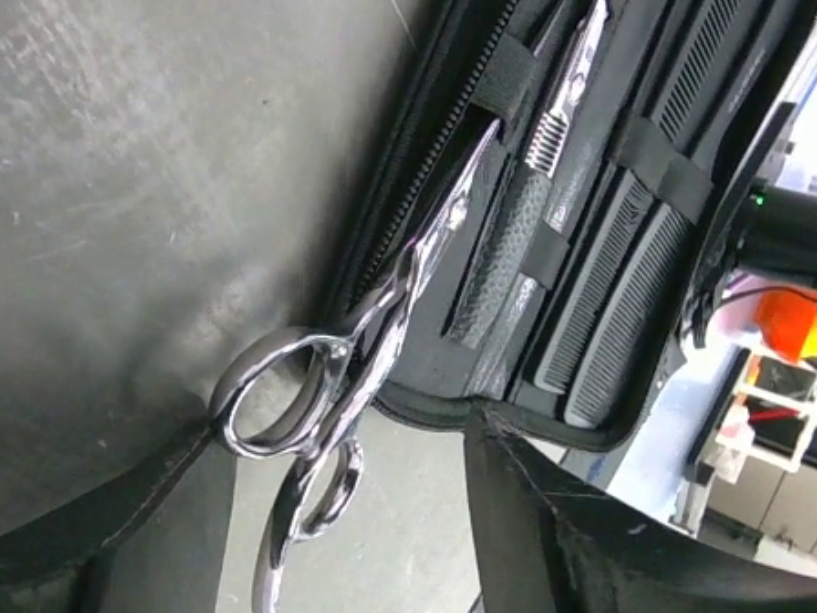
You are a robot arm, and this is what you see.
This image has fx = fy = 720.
What's the horizontal offset of the scissors at (314, 431) from the tool tip in this view? (in meters)
left: 0.007 metres
What's the horizontal offset of the case at (548, 316) from the tool tip in this view?
A. right: 0.070 metres
B. left: 0.070 metres
A
The case at (548, 316) — how far ahead of the fingertips along the approach axis?
A. 0.022 metres
B. 0.012 metres
C. 0.084 metres
D. 0.044 metres
C
